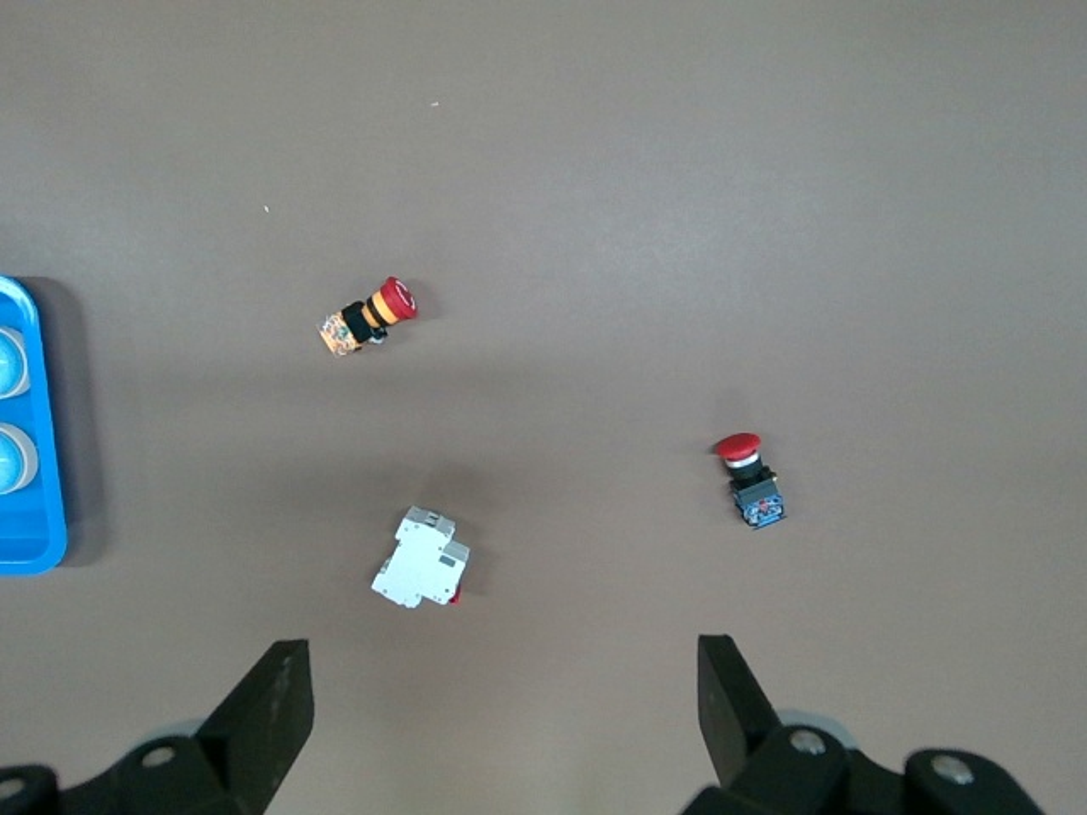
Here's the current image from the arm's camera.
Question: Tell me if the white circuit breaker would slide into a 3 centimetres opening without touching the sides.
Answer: No.

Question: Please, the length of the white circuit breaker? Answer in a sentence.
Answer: It comes to about 8.5 centimetres.

